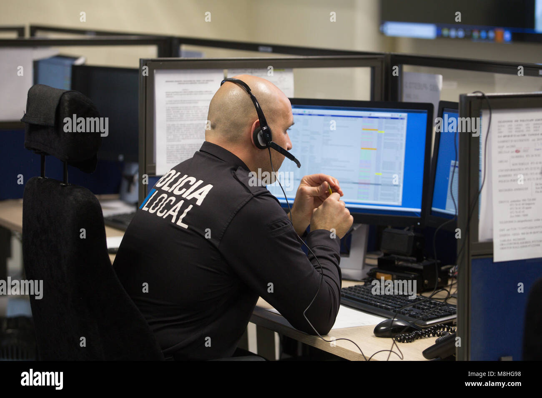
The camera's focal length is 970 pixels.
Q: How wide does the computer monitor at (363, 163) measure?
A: Roughly 0.5 meters
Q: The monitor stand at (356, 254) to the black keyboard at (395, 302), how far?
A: Roughly 0.3 meters
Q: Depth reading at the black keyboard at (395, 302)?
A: Roughly 2.4 meters
